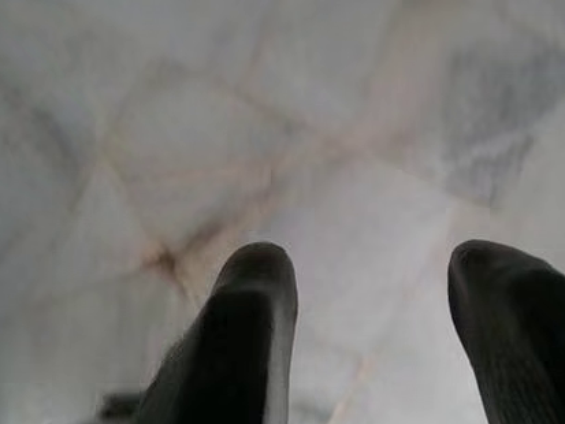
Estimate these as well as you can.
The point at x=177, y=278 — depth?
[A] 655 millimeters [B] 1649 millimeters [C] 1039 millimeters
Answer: A
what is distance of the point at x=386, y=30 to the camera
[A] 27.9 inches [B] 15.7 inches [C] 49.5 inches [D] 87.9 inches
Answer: A
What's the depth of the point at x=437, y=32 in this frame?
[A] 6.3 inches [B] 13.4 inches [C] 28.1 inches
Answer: C
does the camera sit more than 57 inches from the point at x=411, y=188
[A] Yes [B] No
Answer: B
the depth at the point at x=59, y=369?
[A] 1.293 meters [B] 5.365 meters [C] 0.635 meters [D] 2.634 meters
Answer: C
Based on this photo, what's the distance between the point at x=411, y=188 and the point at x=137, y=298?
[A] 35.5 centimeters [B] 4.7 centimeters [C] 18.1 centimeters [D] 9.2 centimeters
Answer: A
